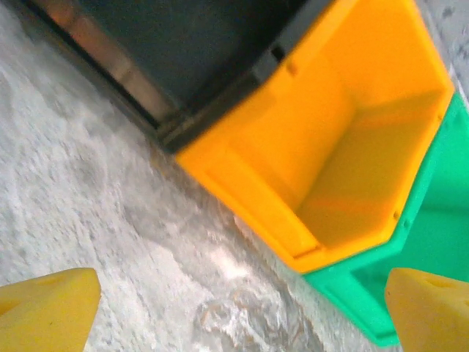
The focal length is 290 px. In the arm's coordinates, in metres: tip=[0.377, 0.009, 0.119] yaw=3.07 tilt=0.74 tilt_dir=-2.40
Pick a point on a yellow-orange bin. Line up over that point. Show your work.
Yellow-orange bin: pixel (315, 159)
Where the gripper would land: (155, 241)
Error right in the image ≈ 0.135 m
Error up in the image ≈ 0.059 m
Image right, in the arm's axes = (cos(yaw), sin(yaw)) = (cos(3.07), sin(3.07)) = (-0.997, 0.072)
Image up, in the arm's axes = (-sin(yaw), cos(yaw)) = (-0.072, -0.997)
Move = error right × image right + error up × image up = 0.135 × (-0.997, 0.072) + 0.059 × (-0.072, -0.997) = (-0.139, -0.049) m
Goal = tip + move = (0.377, 0.009) + (-0.139, -0.049) = (0.238, -0.040) m
Length of the move = √((-0.139)² + (-0.049)²) = 0.147 m
Lined up before the move (within 0.02 m)? 0.147 ≥ 0.02, so no
